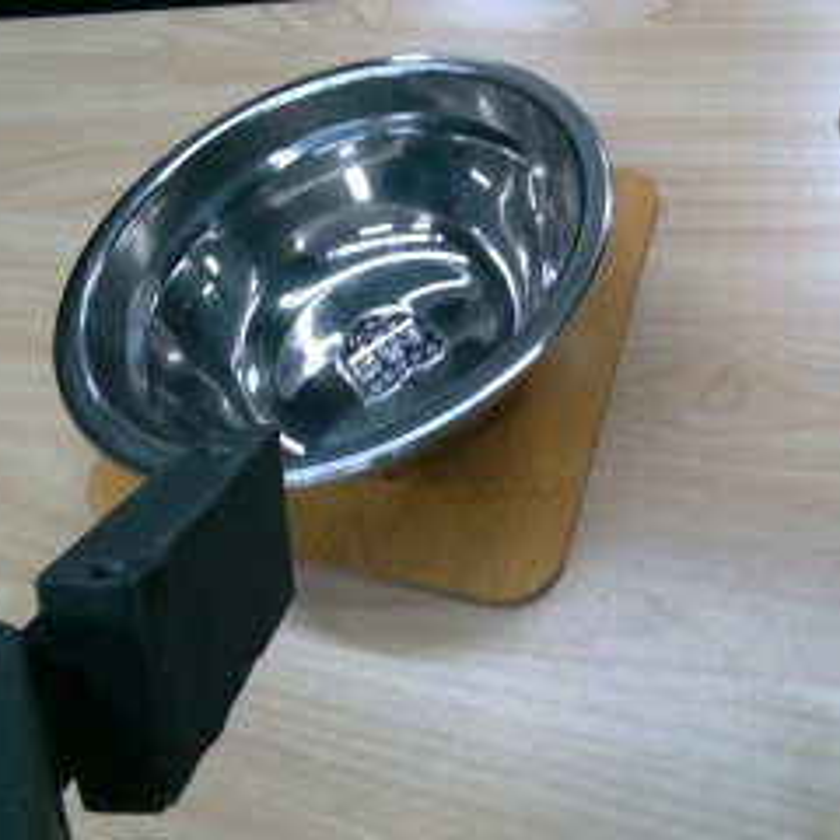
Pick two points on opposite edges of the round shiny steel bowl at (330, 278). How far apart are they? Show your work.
Actual size ≈ 13.1 cm
Opposite edges: (68, 408), (600, 142)
Size in the image = sqrt((600 - 68)^2 + (408 - 142)^2) = 595 px
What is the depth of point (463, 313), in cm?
20.9
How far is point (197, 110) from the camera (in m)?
0.321
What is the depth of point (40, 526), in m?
0.215
